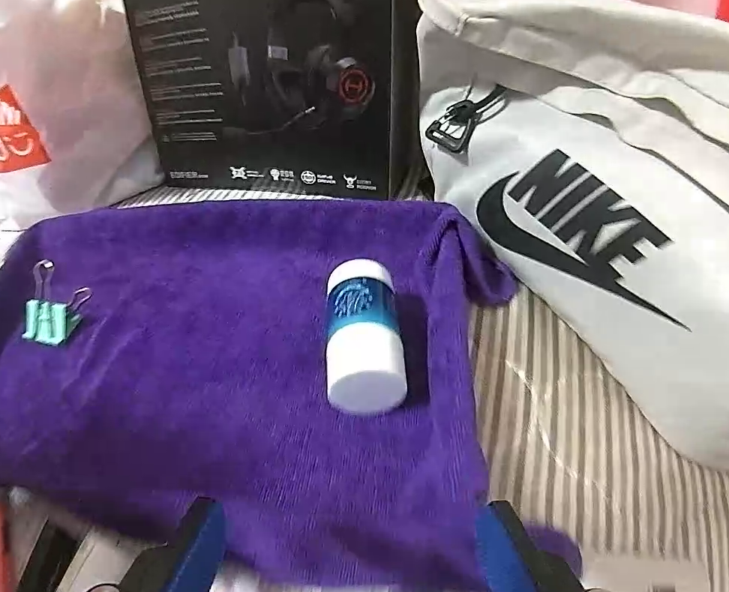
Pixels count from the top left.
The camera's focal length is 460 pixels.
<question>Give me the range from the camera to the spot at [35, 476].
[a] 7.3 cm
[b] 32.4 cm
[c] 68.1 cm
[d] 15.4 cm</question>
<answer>[d] 15.4 cm</answer>
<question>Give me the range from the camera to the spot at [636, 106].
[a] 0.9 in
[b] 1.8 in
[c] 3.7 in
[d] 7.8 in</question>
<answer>[d] 7.8 in</answer>
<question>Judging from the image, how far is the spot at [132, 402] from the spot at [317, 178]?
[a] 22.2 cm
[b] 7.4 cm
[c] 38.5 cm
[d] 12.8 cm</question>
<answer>[a] 22.2 cm</answer>
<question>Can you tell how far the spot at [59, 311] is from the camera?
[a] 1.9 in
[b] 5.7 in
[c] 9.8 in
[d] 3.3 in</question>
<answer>[c] 9.8 in</answer>
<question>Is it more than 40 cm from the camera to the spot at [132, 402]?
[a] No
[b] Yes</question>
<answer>[a] No</answer>
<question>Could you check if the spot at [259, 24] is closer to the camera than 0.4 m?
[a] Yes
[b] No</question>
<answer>[a] Yes</answer>
